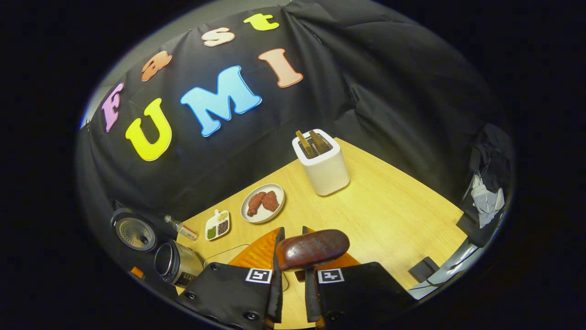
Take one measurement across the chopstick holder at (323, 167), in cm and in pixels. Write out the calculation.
Actual span ≈ 12.1 cm
Edge pixels: (304, 169), (341, 151)
Span in pixels = sqrt((341 - 304)^2 + (169 - 151)^2) = 41 px
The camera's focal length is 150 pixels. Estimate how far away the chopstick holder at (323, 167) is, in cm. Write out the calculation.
Depth = focal length * actual span / span in pixels = 150 * 12.1 / 41 = 44.3 cm
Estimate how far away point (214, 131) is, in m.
0.690
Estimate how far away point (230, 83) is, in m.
0.629
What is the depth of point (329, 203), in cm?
44.8
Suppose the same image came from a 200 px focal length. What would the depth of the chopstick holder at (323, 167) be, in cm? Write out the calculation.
Depth = focal length * actual span / span in pixels = 200 * 12.1 / 41 = 59.0 cm
